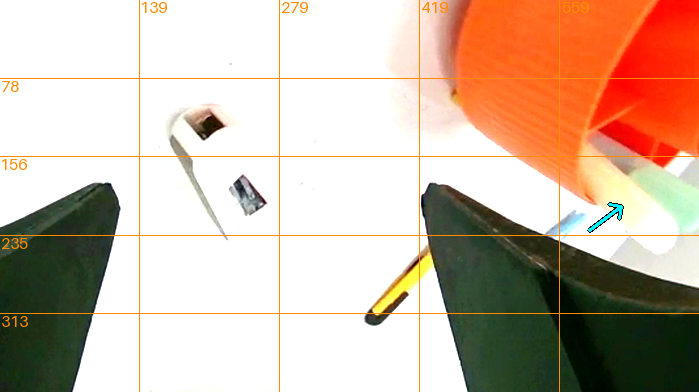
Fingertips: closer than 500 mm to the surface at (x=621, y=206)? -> yes
